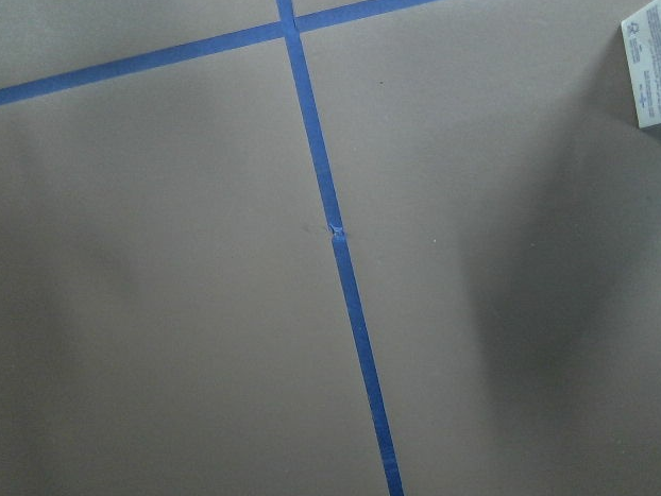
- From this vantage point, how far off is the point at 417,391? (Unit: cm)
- 34.0 cm.
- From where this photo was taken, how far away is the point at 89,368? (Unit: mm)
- That's 340 mm.
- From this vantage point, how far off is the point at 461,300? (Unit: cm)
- Approximately 33.4 cm.
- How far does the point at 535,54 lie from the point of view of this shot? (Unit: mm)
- Depth: 317 mm.
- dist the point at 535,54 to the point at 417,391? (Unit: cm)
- The distance is about 23.6 cm.
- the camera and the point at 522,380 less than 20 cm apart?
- No.
